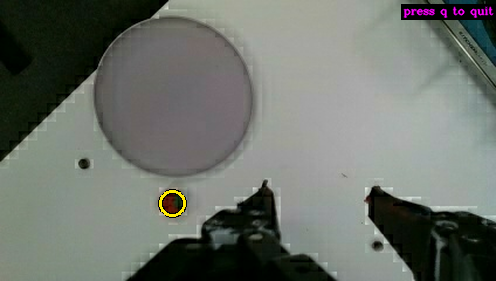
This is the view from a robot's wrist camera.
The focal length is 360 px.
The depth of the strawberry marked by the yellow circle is 54 centimetres.
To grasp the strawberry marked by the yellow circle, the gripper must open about 4 centimetres.
